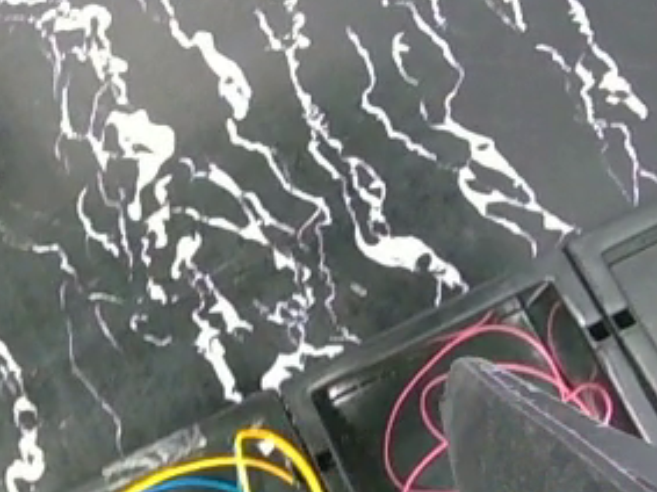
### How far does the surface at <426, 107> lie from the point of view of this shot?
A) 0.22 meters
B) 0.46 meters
B)

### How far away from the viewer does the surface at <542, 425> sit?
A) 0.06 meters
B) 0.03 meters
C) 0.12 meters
C)

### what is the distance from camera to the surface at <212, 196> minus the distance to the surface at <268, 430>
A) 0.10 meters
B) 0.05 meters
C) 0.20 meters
A)

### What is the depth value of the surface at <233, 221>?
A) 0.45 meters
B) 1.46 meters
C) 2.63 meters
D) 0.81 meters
A)

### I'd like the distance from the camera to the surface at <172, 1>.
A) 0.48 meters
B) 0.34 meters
A)

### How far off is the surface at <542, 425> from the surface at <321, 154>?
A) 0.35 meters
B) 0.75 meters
A)

